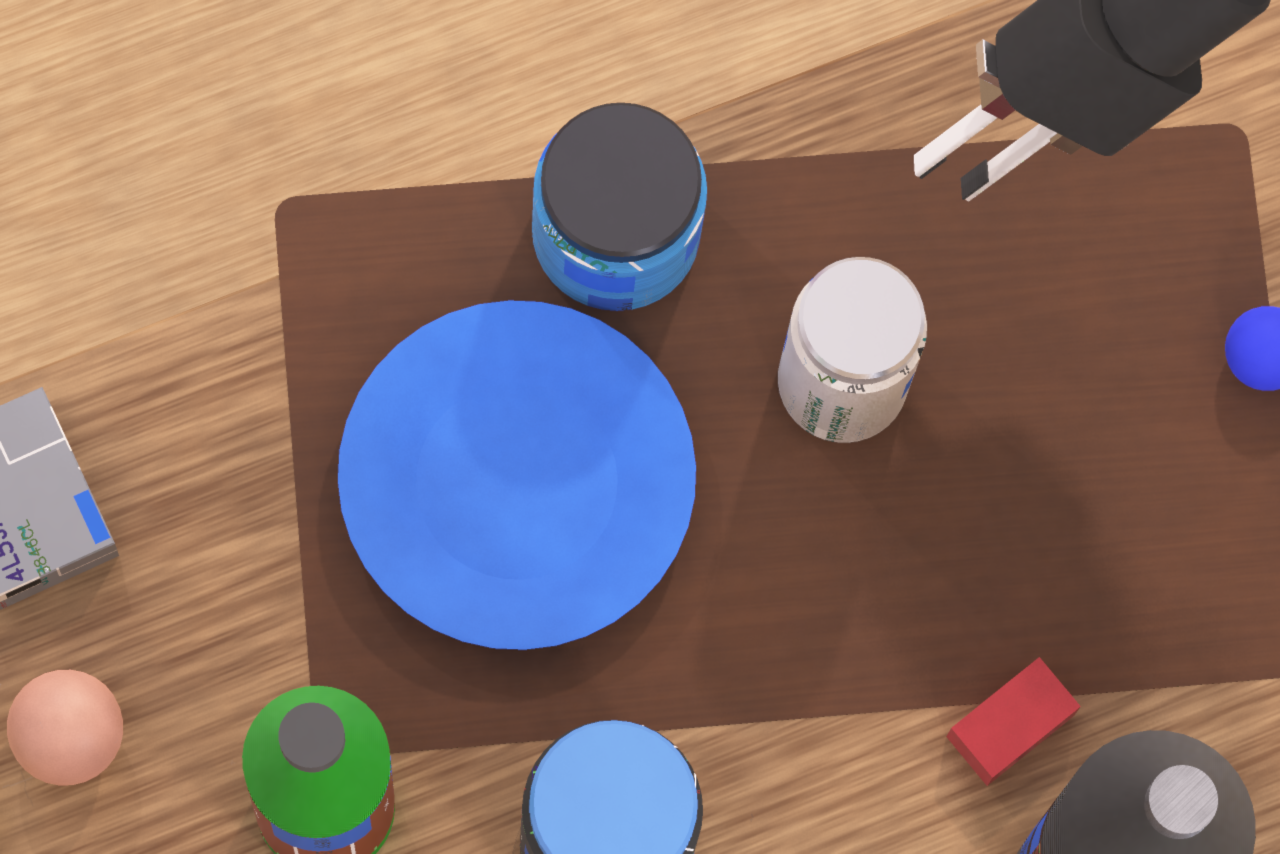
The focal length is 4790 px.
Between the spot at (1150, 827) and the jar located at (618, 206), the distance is 1.5 ft.
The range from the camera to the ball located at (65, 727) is 7.6 ft.
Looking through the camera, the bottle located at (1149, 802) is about 6.8 ft away.
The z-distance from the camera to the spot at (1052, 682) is 7.8 ft.
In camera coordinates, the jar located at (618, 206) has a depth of 7.7 ft.
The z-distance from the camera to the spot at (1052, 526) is 7.9 ft.
